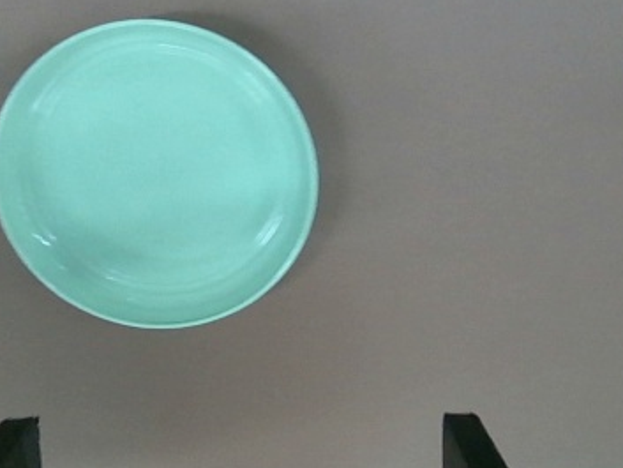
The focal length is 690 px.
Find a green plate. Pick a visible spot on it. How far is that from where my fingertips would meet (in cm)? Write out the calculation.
Where the fingertips would meet: at (241, 428), depth ≈ 16.4 cm
Green plate: at (154, 163), depth ≈ 43.7 cm
Ahead = object depth − fingertip depth = 43.7 − 16.4 = 27.3 cm
Right of the fingertips ≈ -7.3 cm
Down from the fingertips ≈ -7.0 cm
Straight-line distance = √(ahead² + right² + down²) = √(27.3² + (-7.3)² + (-7.0)²) = 29.1 cm
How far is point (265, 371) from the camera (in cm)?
49.0
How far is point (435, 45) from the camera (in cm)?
41.9
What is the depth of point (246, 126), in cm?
42.9
